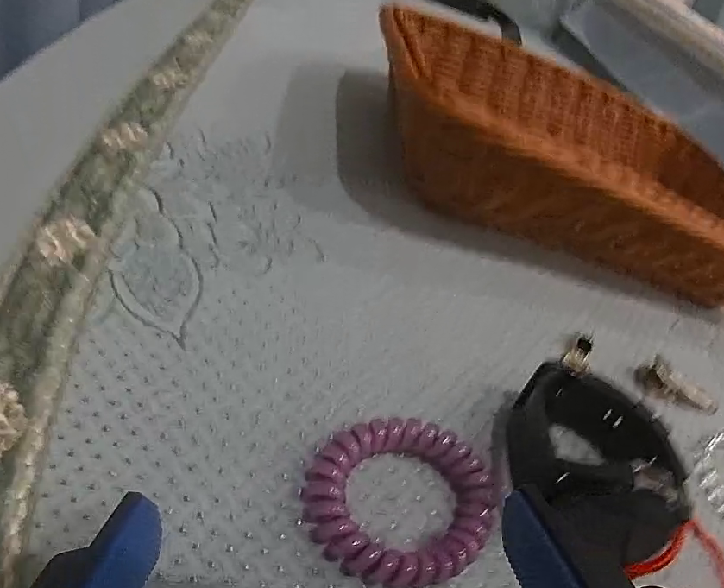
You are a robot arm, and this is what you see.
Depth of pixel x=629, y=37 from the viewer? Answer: Its depth is about 83.0 centimetres.
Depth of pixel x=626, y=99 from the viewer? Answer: Its depth is about 36.5 centimetres.
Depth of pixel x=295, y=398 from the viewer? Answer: Its depth is about 16.0 centimetres.
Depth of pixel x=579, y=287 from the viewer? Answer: Its depth is about 25.5 centimetres.
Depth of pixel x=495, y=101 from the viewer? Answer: Its depth is about 35.5 centimetres.
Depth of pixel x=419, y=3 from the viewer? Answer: Its depth is about 80.1 centimetres.
